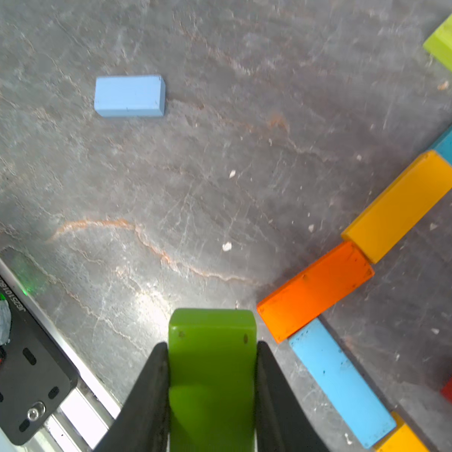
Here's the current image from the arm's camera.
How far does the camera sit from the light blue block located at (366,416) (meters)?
0.183 m
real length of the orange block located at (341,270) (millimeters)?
90 mm
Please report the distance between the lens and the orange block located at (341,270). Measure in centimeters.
19.4 cm
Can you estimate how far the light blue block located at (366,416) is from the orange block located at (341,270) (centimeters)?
9.9 cm
